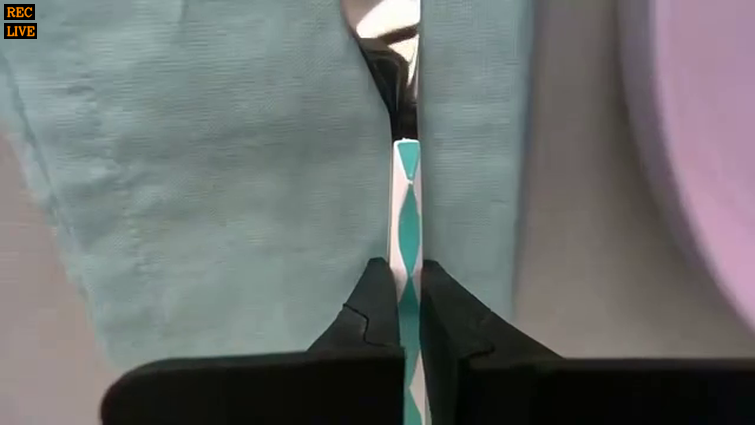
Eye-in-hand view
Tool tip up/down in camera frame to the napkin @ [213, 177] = Up
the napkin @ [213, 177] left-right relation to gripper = Left
